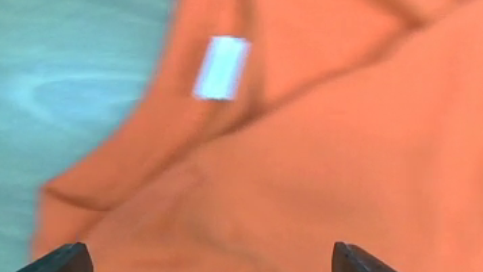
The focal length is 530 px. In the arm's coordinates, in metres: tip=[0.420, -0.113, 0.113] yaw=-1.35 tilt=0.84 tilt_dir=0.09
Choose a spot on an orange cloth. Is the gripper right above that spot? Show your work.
Orange cloth: pixel (445, 108)
Going straight down, the gripper lands at: (188, 221)
Offset right in the image ≈ 0.117 m
Offset up in the image ≈ 0.051 m
Image right, in the arm's axes = (cos(yaw), sin(yaw)) = (cos(-1.35), sin(-1.35)) = (0.219, -0.976)
Image up, in the arm's axes = (-sin(yaw), cos(yaw)) = (0.976, 0.219)
Move = offset right × image right + offset up × image up = 0.117 × (0.219, -0.976) + 0.051 × (0.976, 0.219) = (0.075, -0.103) m
Goal = tip + move = (0.420, -0.113) + (0.075, -0.103) = (0.495, -0.216) m
Length of the move = √(0.075² + (-0.103)²) = 0.127 m
Lined up (within 0.02 m)? 0.127 ≥ 0.02, so no
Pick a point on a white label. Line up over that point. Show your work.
White label: pixel (219, 73)
Going straight down, the gripper lands at: (188, 221)
Offset right in the image ≈ 0.014 m
Offset up in the image ≈ 0.067 m
Image right, in the arm's axes = (cos(yaw), sin(yaw)) = (cos(-1.35), sin(-1.35)) = (0.219, -0.976)
Image up, in the arm's axes = (-sin(yaw), cos(yaw)) = (0.976, 0.219)
Move = offset right × image right + offset up × image up = 0.014 × (0.219, -0.976) + 0.067 × (0.976, 0.219) = (0.068, 0.001) m
Goal = tip + move = (0.420, -0.113) + (0.068, 0.001) = (0.488, -0.112) m
Length of the move = √(0.068² + 0.001²) = 0.068 m
Lined up to begin with (within 0.02 m)? 0.068 ≥ 0.02, so no
